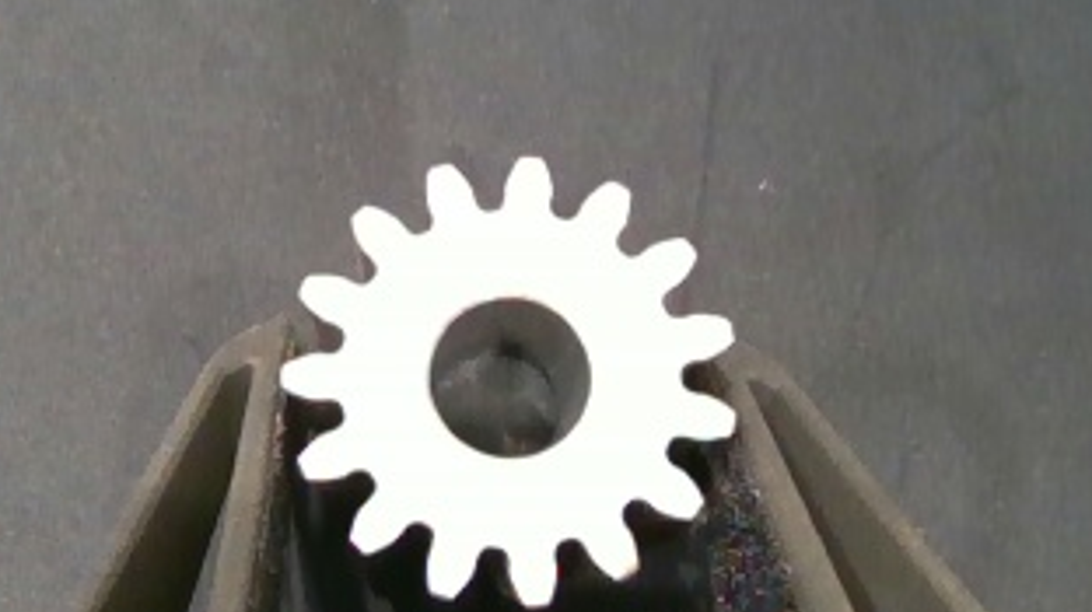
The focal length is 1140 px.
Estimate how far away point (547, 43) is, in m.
0.139
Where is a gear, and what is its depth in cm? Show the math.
Pixel: (509, 288)
Edge pixels: (312, 482), (663, 306)
Apparent size = √((663 − 312)² + (482 − 306)²) = 393 px
Physical size ≈ 3.8 cm
Depth = focal length × physical size / apparent size = 1140 × 3.8 / 393 = 11.0 cm
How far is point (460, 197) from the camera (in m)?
0.115
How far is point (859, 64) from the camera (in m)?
0.139
